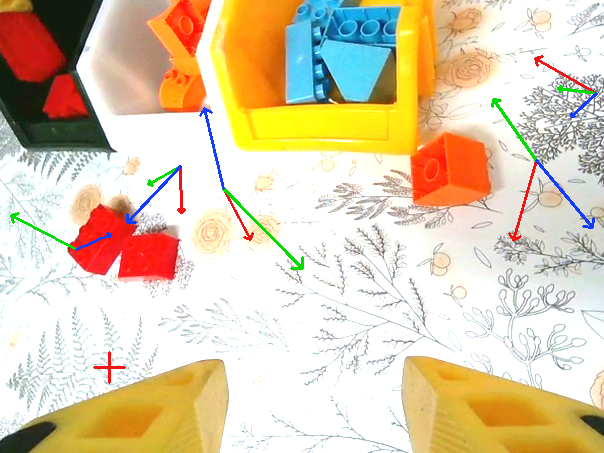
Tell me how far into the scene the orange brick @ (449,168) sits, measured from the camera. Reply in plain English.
The distance between the camera and the orange brick @ (449,168) comes out to 0.207 m.
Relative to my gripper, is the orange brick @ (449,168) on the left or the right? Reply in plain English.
To bring the tool in line with the orange brick @ (449,168), nudge it right.
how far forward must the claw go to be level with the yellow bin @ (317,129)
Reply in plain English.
The remaining forward travel before the fingers are even with the yellow bin @ (317,129) is 0.170 m.
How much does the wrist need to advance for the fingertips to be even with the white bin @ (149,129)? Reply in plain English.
In the gripper's forward direction, the gap from the tips to the white bin @ (149,129) measures 0.224 m.
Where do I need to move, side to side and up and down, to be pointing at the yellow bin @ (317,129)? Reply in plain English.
Relative to where the gripper currently aims, the yellow bin @ (317,129) lies 0.005 m right and 0.023 m up.
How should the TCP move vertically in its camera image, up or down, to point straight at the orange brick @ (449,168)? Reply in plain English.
In my own camera frame, to point at the orange brick @ (449,168) I have to go up.
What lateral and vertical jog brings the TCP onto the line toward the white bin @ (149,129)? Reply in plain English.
You point straight at the white bin @ (149,129) after moving 0.117 m left and 0.013 m up.
